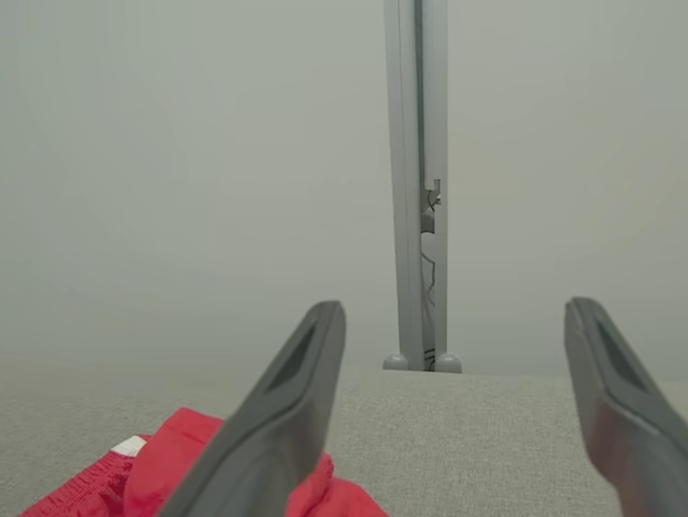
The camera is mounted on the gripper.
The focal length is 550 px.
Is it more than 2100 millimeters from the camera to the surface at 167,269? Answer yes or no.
No.

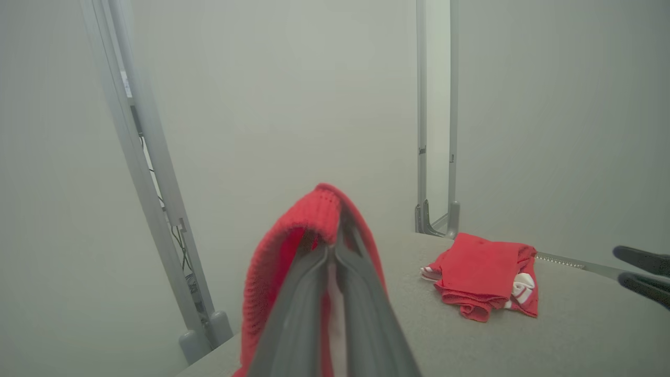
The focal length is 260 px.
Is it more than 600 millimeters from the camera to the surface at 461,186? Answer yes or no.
Yes.

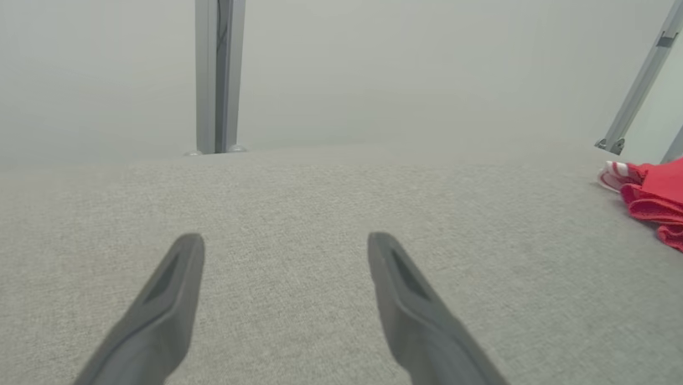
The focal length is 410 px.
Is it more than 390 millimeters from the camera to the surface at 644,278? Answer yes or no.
No.

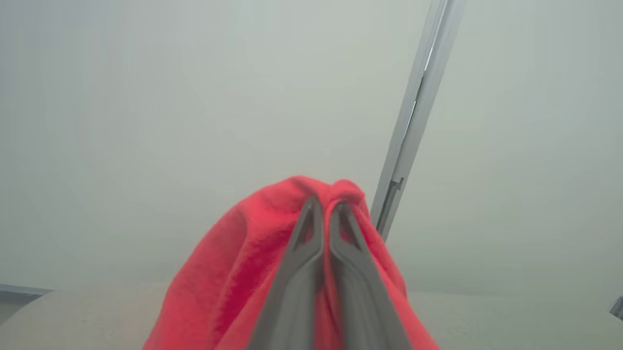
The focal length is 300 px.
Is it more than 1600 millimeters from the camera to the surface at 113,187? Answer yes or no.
No.

